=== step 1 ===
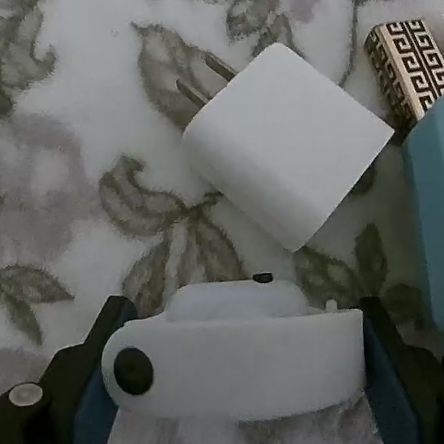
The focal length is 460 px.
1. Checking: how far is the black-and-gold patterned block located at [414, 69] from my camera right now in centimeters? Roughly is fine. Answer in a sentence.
The camera is separated from the black-and-gold patterned block located at [414, 69] by 14cm.
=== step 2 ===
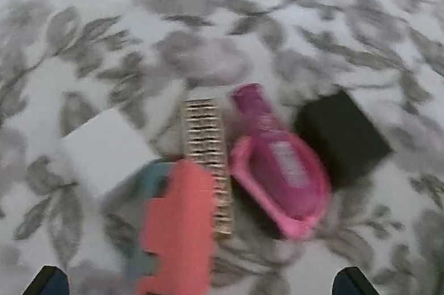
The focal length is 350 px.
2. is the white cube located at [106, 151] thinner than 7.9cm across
yes
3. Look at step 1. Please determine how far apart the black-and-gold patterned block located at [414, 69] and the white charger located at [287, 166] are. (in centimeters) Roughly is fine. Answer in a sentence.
The estimated distance from the white charger located at [287, 166] to the black-and-gold patterned block located at [414, 69] is 6cm.
